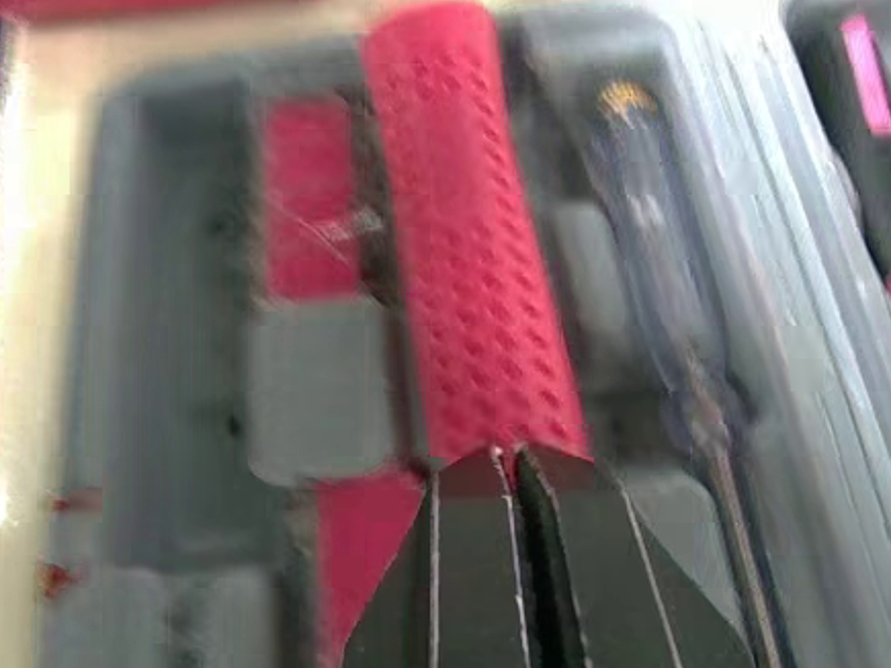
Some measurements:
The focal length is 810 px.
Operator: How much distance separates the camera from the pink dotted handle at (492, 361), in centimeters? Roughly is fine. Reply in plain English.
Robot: The z-distance from the camera to the pink dotted handle at (492, 361) is 12 cm.
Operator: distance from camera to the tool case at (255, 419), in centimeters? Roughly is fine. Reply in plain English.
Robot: The depth of the tool case at (255, 419) is 13 cm.
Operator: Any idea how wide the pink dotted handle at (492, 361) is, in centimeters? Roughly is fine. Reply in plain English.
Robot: In reality, the pink dotted handle at (492, 361) is 2 cm wide.
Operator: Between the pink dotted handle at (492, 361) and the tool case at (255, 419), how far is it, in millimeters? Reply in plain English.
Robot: The vector from the tool case at (255, 419) to the pink dotted handle at (492, 361) has a length of 38 mm.
